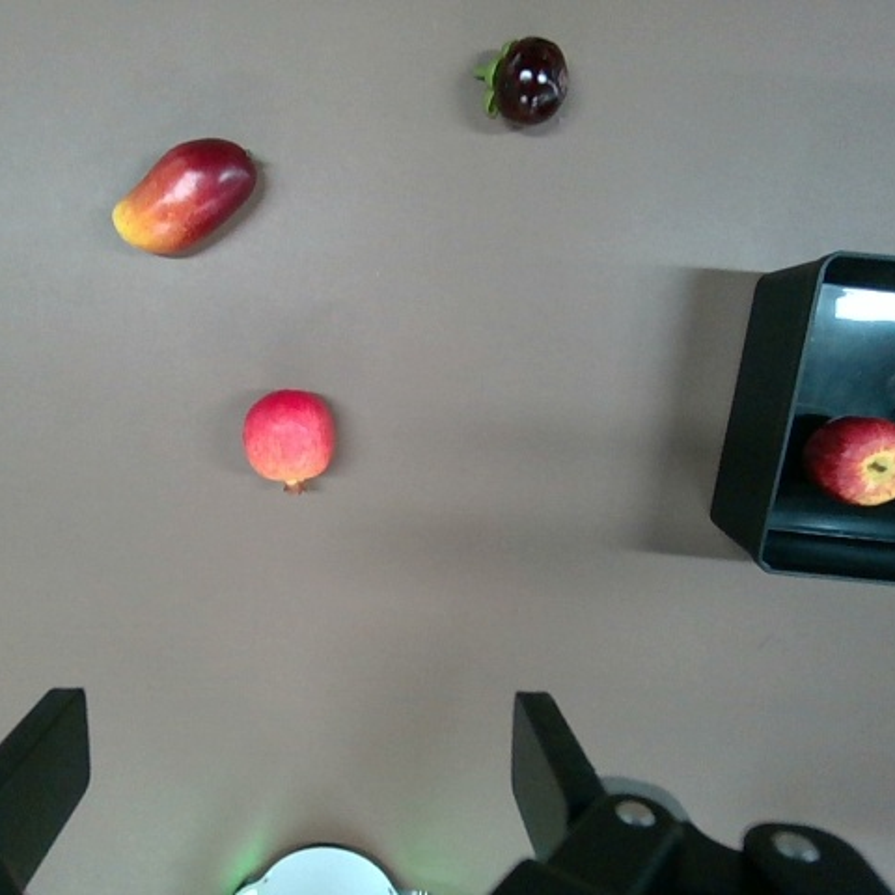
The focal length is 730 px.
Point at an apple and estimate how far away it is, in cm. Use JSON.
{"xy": [858, 457], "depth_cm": 57.1}
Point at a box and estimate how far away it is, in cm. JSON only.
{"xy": [843, 325], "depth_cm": 61.2}
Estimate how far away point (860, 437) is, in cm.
57.1
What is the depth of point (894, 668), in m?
0.673
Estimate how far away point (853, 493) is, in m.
0.579
